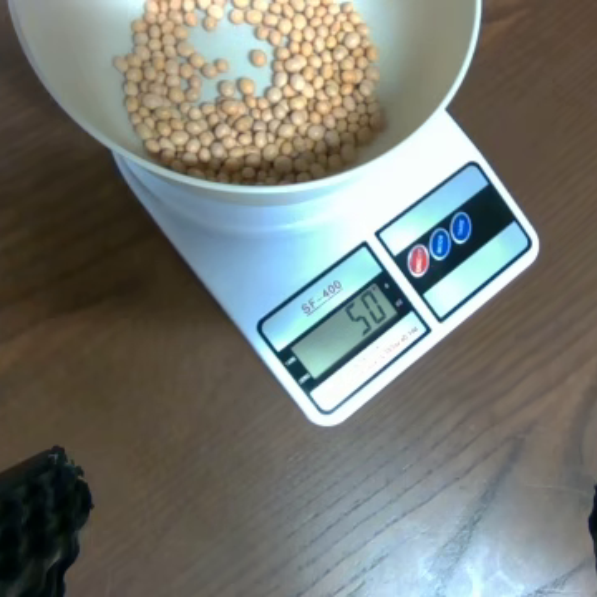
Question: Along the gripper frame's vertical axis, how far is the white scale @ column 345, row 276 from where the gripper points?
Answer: down 0.032 m

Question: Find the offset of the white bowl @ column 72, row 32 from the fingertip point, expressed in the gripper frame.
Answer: left 0.105 m, up 0.074 m, forward 0.160 m

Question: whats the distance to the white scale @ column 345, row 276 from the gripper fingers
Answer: 0.171 m

